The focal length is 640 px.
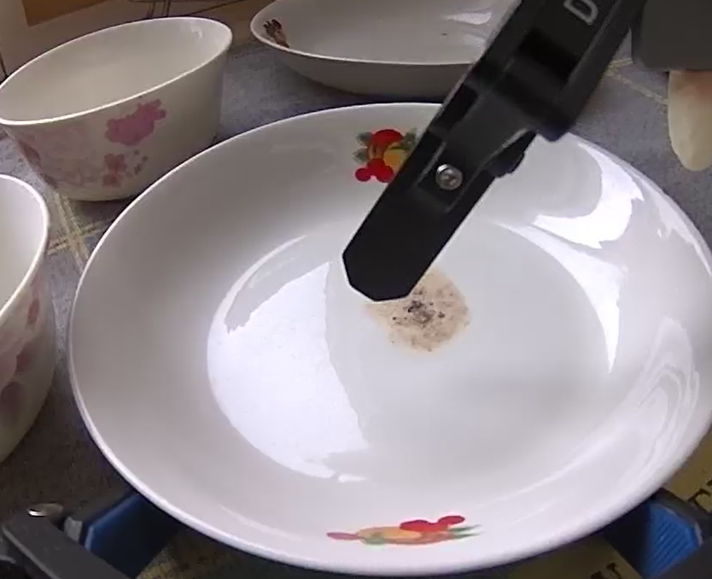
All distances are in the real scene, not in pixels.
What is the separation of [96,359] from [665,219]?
0.523 ft

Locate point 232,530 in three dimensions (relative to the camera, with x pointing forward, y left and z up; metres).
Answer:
(0.106, 0.022, -0.042)

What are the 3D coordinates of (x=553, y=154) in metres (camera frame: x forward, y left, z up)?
(0.208, -0.067, 0.047)

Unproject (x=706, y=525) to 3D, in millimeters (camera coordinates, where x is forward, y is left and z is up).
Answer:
(89, -58, -39)

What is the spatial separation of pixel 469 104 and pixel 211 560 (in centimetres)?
11.5

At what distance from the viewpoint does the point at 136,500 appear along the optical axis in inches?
4.53

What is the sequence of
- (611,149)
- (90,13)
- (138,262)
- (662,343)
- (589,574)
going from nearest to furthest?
(589,574) → (662,343) → (138,262) → (611,149) → (90,13)

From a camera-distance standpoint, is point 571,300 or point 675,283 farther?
point 571,300

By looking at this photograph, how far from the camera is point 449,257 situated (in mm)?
204

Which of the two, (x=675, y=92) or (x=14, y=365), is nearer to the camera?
(x=14, y=365)

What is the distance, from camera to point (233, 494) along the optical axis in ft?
0.431

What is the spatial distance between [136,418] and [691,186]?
237 millimetres

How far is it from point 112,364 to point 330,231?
93 mm

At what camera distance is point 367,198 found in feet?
0.741

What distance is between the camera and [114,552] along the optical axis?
104mm

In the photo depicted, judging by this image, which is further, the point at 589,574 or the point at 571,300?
the point at 571,300

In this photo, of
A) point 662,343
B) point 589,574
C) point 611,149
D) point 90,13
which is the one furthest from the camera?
point 90,13

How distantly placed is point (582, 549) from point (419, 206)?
0.088 m

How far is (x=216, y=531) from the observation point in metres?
0.103

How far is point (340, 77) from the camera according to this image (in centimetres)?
29.2

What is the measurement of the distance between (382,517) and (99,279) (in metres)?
0.099

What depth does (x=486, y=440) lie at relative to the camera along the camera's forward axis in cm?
15.3

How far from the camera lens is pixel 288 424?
162 mm
